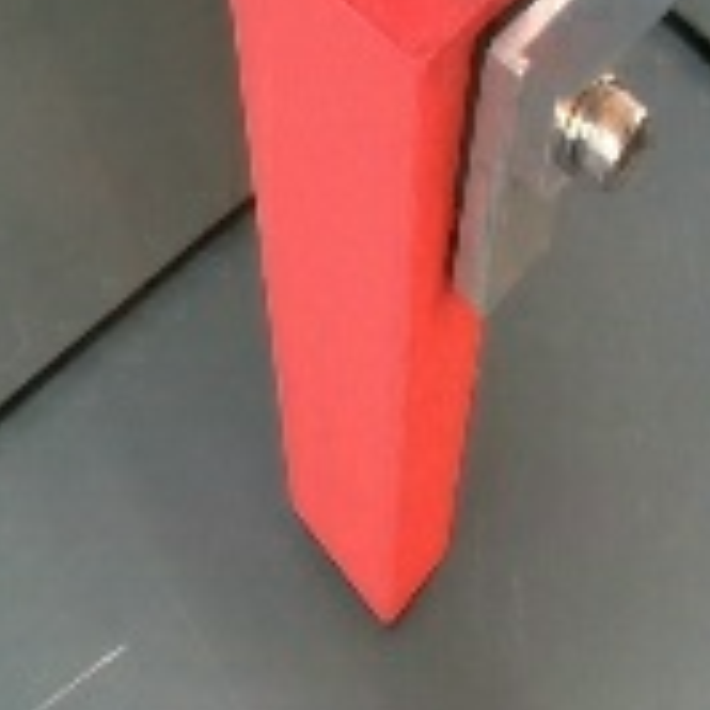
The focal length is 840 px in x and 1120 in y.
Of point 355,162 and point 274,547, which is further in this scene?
point 274,547

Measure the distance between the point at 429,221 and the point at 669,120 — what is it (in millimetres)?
219

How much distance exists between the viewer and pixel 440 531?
22.5 cm

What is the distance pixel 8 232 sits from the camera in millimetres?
251

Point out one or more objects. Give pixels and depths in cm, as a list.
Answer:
- bar [360,226]: 14.0 cm

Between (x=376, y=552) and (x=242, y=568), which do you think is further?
(x=242, y=568)

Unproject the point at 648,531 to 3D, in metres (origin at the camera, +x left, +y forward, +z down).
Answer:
(-0.087, 0.250, 0.039)

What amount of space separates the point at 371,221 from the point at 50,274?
157 millimetres

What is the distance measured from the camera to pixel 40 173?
0.832ft

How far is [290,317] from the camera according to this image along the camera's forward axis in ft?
0.593

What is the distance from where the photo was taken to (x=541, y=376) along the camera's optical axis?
271 mm

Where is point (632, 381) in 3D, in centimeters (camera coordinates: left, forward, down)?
(-8.9, 27.0, 0.6)

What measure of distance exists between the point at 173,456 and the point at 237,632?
4.7 centimetres

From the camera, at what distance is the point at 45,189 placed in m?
0.255

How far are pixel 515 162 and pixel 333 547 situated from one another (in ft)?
0.442

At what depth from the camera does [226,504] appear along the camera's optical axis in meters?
0.252

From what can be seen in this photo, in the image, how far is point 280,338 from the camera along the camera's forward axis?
19.2cm

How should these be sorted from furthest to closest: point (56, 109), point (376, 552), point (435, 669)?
point (56, 109), point (435, 669), point (376, 552)
